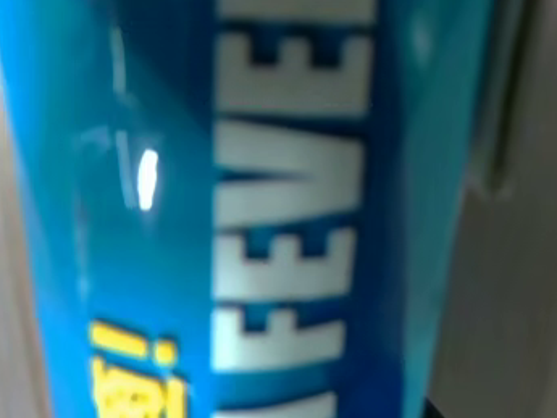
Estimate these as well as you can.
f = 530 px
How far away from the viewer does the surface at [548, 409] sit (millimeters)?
171 mm
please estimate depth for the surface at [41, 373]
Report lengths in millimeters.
152 mm
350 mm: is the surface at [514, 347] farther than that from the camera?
no
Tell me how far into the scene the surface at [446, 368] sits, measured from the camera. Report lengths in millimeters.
162 mm
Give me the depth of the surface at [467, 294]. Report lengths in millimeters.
153 mm
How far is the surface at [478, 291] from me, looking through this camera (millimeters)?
153 mm
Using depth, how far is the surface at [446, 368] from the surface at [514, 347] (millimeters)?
22 mm
